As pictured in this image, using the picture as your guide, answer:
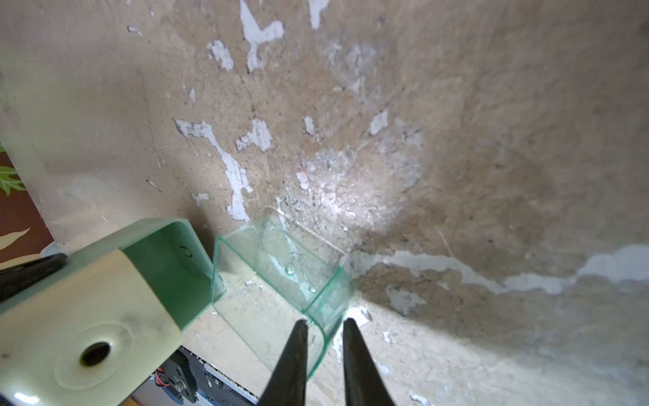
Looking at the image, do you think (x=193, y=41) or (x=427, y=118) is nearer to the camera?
(x=427, y=118)

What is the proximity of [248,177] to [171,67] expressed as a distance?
0.065 meters

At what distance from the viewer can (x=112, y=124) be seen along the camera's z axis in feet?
0.537

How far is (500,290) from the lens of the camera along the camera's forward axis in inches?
3.05

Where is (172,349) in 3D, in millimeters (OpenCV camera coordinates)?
(-76, 69, 115)

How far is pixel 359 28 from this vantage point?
0.232 feet

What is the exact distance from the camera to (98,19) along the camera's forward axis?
130 mm

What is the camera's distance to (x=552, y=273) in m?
0.069

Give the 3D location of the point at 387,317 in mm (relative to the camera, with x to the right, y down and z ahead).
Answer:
(30, 49, 105)

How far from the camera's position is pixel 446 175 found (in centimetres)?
7.3

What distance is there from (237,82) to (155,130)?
0.257 feet

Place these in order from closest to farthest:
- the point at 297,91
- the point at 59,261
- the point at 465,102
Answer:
1. the point at 465,102
2. the point at 297,91
3. the point at 59,261

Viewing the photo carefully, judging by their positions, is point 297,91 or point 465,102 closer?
point 465,102

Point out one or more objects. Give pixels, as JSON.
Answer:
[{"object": "tray", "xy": [281, 278]}]

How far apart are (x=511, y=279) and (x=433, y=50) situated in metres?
0.071

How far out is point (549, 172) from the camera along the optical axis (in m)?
0.061

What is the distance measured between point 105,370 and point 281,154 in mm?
108

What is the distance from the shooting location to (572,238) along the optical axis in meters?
0.064
